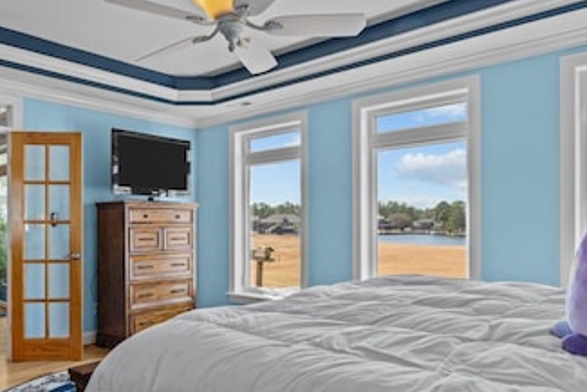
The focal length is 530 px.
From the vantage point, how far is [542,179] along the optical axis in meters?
3.87

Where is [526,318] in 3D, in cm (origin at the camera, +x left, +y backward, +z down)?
(-71, -177, 39)

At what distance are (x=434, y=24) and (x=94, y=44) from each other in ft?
8.31

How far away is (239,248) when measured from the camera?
5.57 metres

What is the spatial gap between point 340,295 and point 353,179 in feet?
8.73

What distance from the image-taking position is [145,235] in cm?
477

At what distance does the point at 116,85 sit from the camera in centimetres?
465

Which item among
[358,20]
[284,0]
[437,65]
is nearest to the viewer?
[358,20]

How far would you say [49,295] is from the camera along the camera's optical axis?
4320mm

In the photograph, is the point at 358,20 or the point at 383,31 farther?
the point at 383,31

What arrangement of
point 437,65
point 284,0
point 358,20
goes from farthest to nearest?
1. point 437,65
2. point 284,0
3. point 358,20

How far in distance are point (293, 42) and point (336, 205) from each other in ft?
4.70

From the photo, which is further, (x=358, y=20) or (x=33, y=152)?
(x=33, y=152)

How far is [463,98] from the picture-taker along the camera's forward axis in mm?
4355

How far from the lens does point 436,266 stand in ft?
14.6

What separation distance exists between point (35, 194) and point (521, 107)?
3872mm

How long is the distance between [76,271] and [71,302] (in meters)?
0.27

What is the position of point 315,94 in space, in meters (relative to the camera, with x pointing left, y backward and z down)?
(-0.16, -4.98, -0.90)

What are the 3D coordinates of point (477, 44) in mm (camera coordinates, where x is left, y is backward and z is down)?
(-1202, -3908, -1007)

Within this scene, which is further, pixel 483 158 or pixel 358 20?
pixel 483 158

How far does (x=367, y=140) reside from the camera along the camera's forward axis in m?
4.76

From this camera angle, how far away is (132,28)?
3.87 meters

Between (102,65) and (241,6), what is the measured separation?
2429 mm
